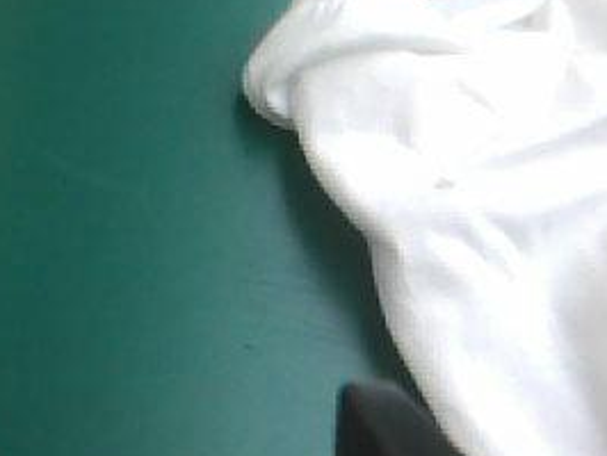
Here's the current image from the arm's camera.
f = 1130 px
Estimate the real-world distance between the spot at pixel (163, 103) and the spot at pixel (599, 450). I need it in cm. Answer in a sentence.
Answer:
A straight line from the spot at pixel (163, 103) to the spot at pixel (599, 450) would be 14.3 cm long.
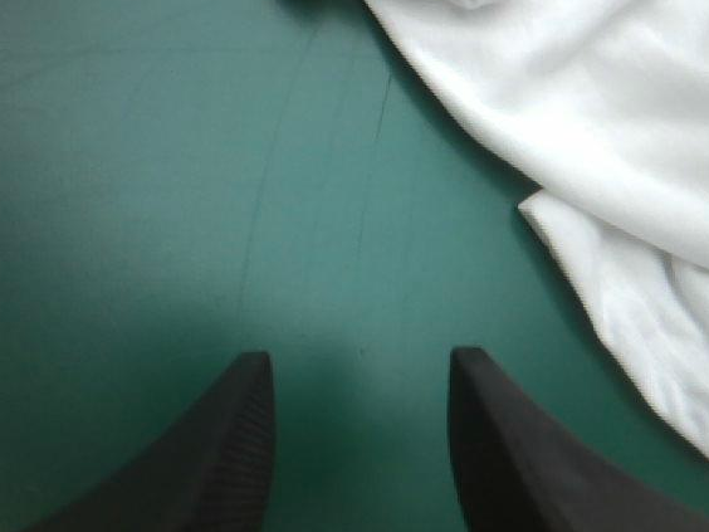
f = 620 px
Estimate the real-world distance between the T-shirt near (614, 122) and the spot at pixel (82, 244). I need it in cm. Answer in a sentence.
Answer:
A straight line from the T-shirt near (614, 122) to the spot at pixel (82, 244) would be 17.3 cm long.
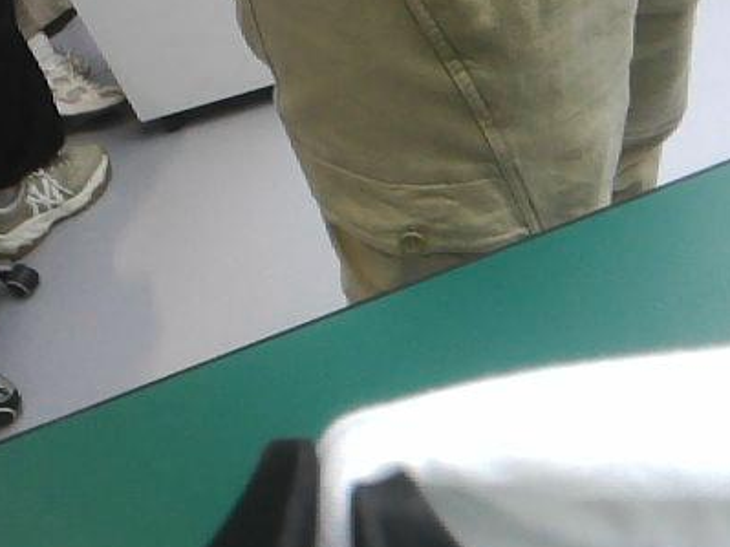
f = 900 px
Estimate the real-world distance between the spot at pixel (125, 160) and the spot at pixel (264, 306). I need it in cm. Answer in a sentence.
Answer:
A straight line from the spot at pixel (125, 160) to the spot at pixel (264, 306) would be 65.0 cm long.
